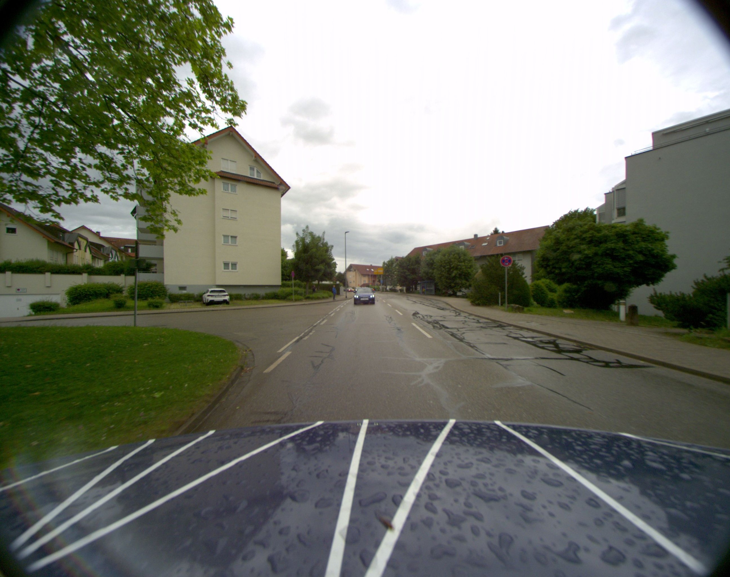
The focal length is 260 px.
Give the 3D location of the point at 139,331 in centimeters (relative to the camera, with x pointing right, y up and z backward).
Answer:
(-761, -135, -859)

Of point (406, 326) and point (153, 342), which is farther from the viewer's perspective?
point (406, 326)

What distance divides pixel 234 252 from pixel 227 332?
67.0 feet

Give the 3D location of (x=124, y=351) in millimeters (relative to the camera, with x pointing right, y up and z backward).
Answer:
(-5100, -1265, -5410)

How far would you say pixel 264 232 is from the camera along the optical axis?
29122 mm

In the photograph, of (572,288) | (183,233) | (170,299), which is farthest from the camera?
(183,233)

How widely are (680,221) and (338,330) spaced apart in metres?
23.7

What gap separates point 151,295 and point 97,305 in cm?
400

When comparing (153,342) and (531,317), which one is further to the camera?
(531,317)

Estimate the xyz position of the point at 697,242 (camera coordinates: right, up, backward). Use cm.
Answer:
(2119, 315, -1640)

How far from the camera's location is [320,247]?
34.8m

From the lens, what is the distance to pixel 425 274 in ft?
140

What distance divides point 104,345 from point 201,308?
16.3 meters

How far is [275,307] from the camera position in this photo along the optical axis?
21.2 meters

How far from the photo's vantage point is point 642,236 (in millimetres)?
11626

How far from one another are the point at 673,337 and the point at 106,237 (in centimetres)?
10553

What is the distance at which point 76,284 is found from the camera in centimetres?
2450

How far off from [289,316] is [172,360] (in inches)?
379

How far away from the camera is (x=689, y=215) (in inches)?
655

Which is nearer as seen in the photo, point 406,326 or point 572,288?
point 406,326

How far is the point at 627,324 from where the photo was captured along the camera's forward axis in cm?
987

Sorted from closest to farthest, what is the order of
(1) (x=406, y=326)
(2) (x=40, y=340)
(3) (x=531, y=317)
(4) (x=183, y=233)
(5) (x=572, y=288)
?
1. (2) (x=40, y=340)
2. (1) (x=406, y=326)
3. (3) (x=531, y=317)
4. (5) (x=572, y=288)
5. (4) (x=183, y=233)

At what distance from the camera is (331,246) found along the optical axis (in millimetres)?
35975
